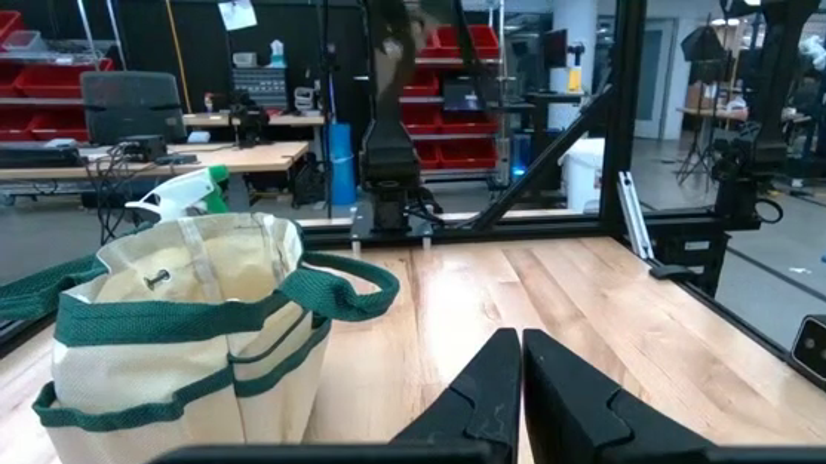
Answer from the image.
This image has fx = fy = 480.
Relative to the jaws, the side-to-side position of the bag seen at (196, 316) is 139 millimetres to the left.
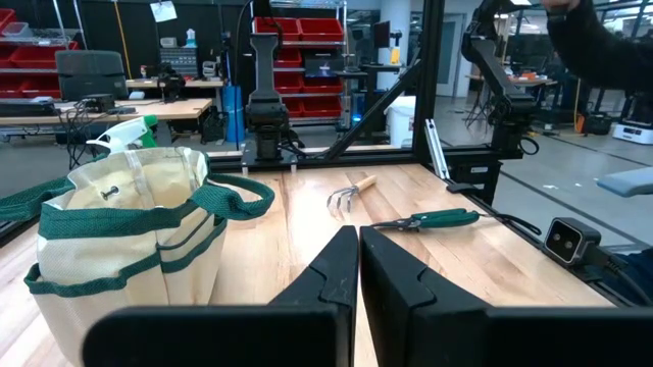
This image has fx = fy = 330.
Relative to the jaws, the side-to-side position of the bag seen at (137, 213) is 139 millimetres to the left.
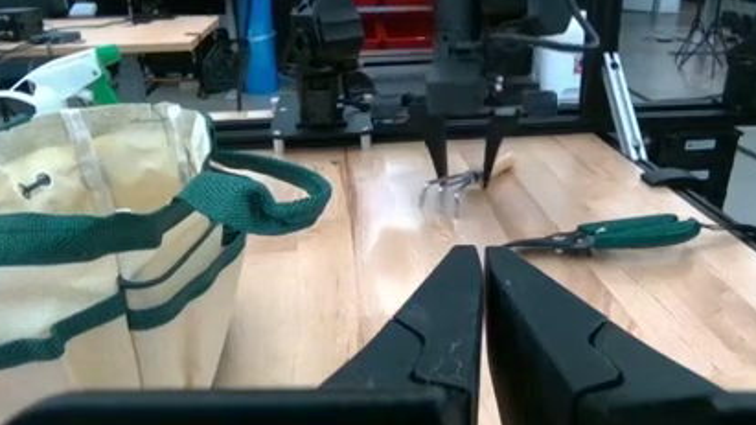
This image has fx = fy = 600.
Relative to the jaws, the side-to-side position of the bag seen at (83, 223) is 139 millimetres to the left.
